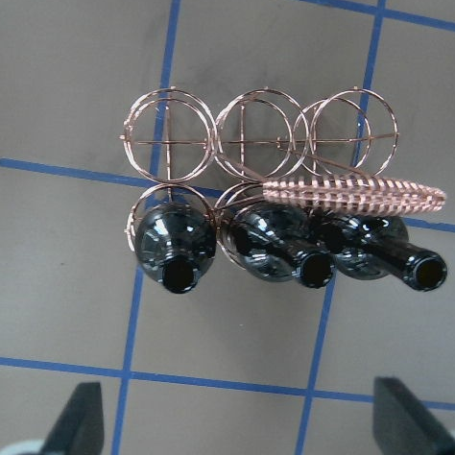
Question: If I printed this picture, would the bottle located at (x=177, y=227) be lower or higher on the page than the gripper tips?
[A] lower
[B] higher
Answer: B

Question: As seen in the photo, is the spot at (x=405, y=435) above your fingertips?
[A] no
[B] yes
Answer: A

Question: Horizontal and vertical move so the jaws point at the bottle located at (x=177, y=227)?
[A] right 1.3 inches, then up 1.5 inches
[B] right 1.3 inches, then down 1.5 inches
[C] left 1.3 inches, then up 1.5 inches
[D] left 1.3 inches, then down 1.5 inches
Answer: C

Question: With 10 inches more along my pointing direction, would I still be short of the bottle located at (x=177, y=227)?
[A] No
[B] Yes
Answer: A

